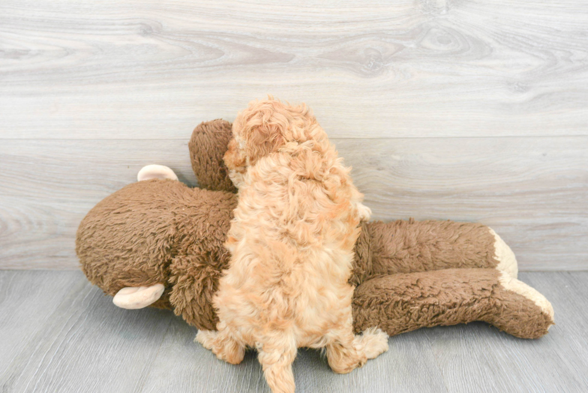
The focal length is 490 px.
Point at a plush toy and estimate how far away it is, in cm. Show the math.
Position in the image: (386, 267)
Edge pixels: (80, 224), (548, 303)
Size in pixels = sqrt((548 - 80)^2 + (303 - 224)^2) = 475 px
Physical size ≈ 58.0 cm
Distance from the camera = focal length * physical size / size in pixels = 490 * 58.0 / 475 = 59.8 cm
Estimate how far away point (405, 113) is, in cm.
63.7
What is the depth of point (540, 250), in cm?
72.0
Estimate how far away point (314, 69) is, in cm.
61.7
